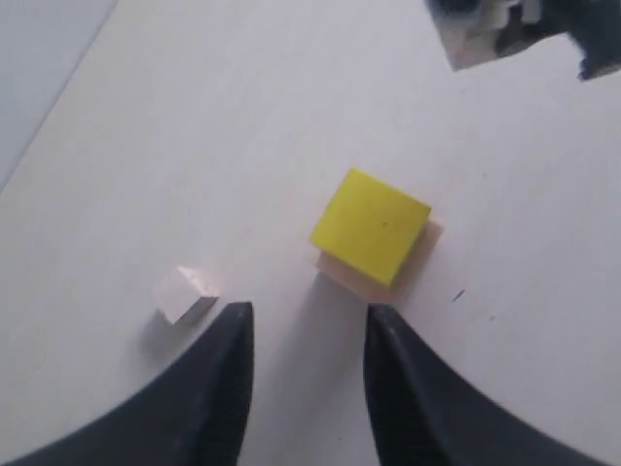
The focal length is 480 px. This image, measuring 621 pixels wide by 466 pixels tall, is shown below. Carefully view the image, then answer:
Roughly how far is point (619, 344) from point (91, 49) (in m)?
0.603

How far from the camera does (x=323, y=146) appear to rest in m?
0.477

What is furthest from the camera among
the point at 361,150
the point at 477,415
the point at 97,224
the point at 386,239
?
the point at 97,224

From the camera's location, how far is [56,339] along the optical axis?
0.490 m

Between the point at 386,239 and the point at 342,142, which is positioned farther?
the point at 342,142

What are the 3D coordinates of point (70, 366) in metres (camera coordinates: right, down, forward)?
(-0.238, 0.155, 0.481)

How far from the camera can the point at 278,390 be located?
0.437 metres

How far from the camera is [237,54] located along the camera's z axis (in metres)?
0.516

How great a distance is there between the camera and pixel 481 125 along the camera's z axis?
17.76 inches

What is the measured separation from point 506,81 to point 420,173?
119 mm

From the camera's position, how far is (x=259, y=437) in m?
0.433

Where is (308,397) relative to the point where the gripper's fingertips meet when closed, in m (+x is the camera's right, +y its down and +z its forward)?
(-0.002, 0.135, 0.311)

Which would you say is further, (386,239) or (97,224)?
(97,224)

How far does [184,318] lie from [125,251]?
4.27 inches

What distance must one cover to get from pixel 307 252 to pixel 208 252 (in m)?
0.101

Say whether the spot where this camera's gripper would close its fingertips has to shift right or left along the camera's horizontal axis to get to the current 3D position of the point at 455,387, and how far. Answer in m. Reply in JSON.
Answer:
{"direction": "right", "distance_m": 0.023}

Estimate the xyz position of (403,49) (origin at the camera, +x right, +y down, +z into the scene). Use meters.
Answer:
(0.095, -0.163, 0.482)

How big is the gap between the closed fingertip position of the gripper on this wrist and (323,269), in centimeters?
25.3

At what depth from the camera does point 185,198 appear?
494 mm

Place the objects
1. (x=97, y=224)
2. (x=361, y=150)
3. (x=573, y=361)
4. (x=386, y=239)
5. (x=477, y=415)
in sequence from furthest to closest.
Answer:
(x=97, y=224) → (x=361, y=150) → (x=573, y=361) → (x=386, y=239) → (x=477, y=415)

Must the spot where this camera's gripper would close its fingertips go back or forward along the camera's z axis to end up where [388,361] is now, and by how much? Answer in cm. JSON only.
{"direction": "back", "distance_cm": 2.3}

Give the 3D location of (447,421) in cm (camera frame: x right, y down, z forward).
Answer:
(2.0, 3.0, 7.0)

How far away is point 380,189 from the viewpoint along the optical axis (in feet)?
1.037

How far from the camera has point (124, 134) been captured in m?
0.523

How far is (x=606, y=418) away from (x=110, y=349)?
17.51 inches

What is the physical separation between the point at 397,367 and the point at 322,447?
37.5 centimetres

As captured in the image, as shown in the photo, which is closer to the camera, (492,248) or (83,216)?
(492,248)
